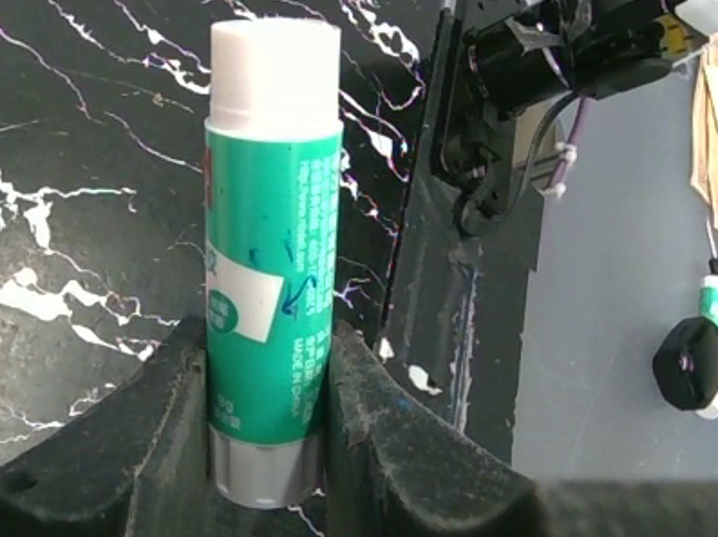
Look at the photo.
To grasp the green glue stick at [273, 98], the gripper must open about 1.9cm.
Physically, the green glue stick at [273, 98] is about 7.3cm in length.
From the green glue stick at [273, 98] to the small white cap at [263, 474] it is 5.8cm.
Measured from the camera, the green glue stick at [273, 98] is 10.3cm away.
